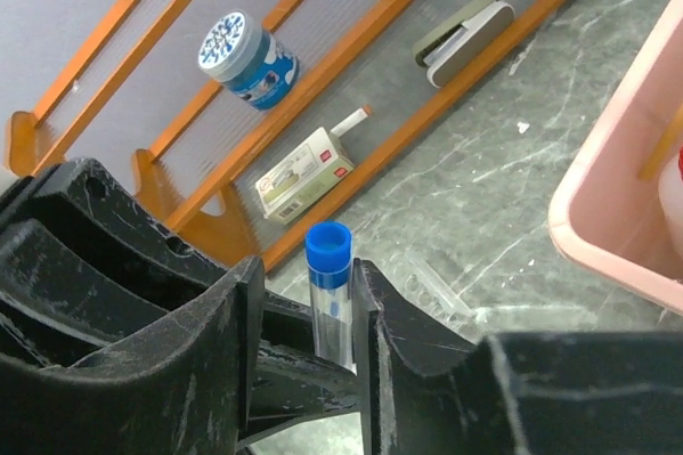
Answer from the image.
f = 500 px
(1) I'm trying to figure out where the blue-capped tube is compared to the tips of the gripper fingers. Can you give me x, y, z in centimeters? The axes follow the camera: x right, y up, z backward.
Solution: (0.7, 1.1, 1.1)
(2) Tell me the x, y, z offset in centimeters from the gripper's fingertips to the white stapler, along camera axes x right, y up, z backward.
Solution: (13.8, 18.9, -36.4)
